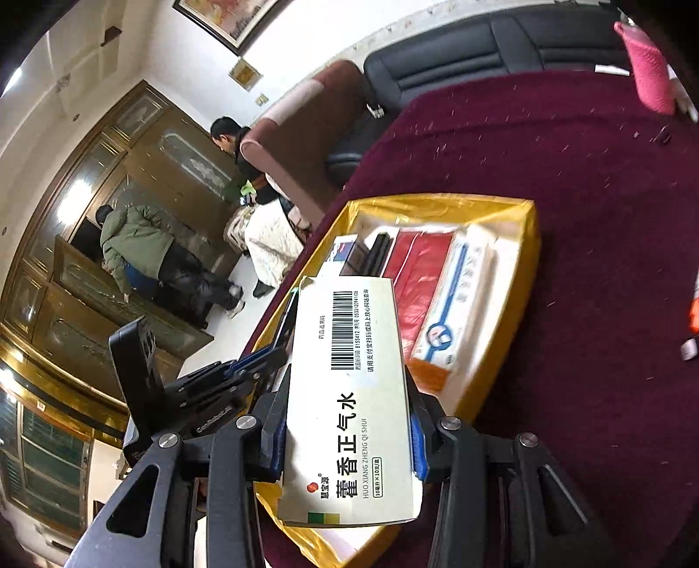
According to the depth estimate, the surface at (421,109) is 444 mm from the camera.
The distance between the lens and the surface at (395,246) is 261 mm.
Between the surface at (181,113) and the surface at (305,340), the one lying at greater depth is the surface at (181,113).
